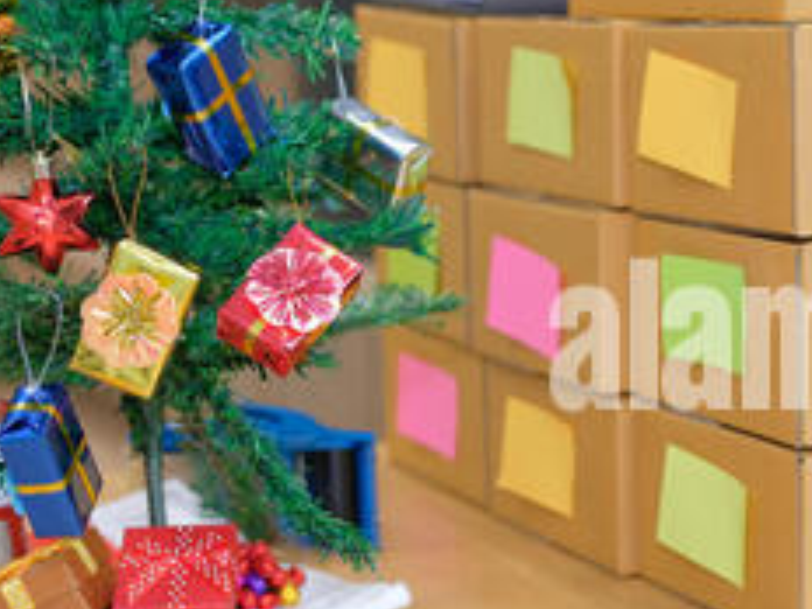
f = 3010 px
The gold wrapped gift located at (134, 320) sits 1.12m from the camera.
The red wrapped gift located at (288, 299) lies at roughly 1.12m from the camera.
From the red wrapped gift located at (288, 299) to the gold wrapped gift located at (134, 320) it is 0.06m.
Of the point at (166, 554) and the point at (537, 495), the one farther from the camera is the point at (537, 495).
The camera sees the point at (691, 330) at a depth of 1.24m.
